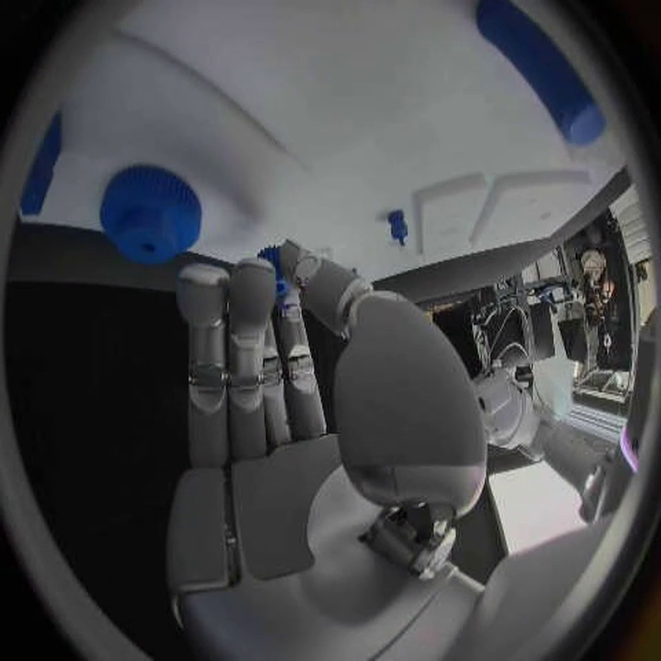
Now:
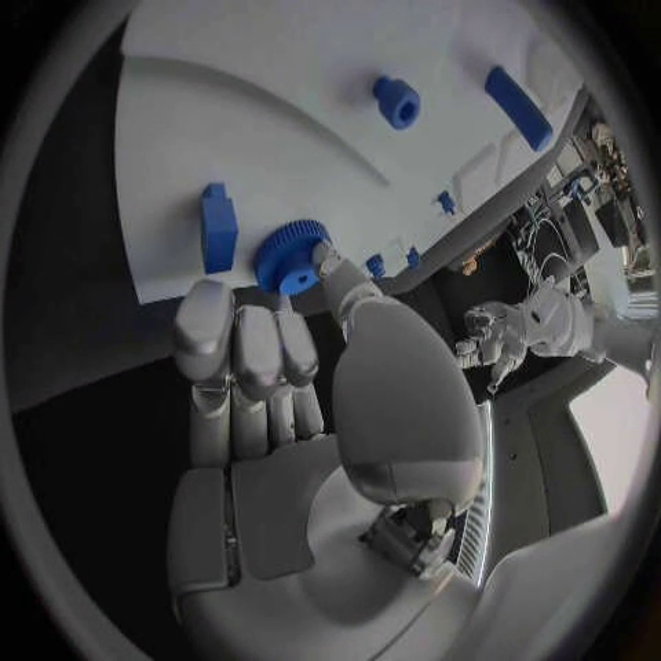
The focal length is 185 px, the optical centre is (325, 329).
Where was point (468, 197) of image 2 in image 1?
[432, 235]
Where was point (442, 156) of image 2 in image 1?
[396, 141]
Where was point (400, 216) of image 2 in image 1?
[324, 216]
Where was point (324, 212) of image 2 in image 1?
[185, 164]
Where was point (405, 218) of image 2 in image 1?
[334, 222]
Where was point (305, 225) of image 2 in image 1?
[153, 174]
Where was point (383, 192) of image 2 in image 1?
[285, 160]
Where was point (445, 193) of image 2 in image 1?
[399, 214]
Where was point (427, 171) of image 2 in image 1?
[367, 157]
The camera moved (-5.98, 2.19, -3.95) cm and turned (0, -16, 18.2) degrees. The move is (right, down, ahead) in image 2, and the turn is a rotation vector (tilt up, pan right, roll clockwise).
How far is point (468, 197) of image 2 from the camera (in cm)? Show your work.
Same point in image 1: (432, 235)
Lens distortion: too large to triangulate
Estimated depth ≈ 16.3 cm
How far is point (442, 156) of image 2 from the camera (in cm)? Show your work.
Same point in image 1: (396, 141)
Lens distortion: too large to triangulate
Estimated depth ≈ 9.7 cm
